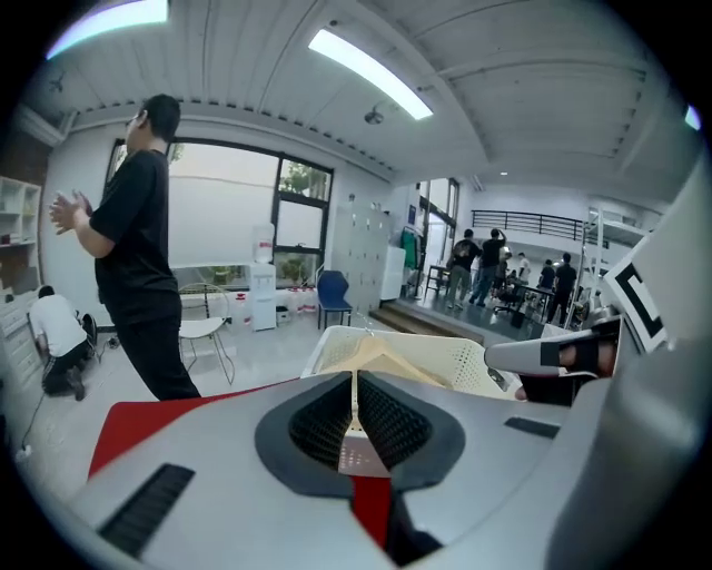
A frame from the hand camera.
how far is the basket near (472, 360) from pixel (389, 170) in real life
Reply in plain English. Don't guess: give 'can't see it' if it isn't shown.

Around 3.81 metres.

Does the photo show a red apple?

no

